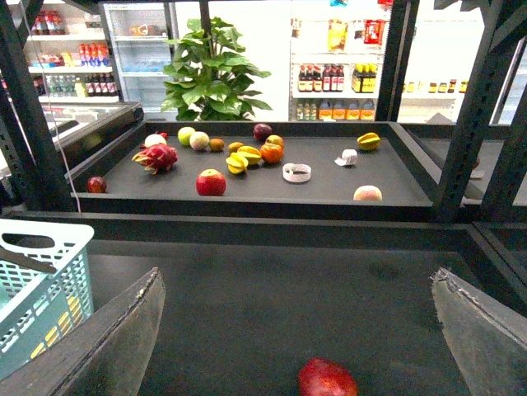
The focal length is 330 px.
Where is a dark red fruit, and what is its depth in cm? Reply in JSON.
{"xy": [327, 379], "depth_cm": 47.4}
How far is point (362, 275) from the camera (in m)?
0.729
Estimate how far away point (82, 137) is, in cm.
113.5
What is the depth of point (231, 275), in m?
0.739
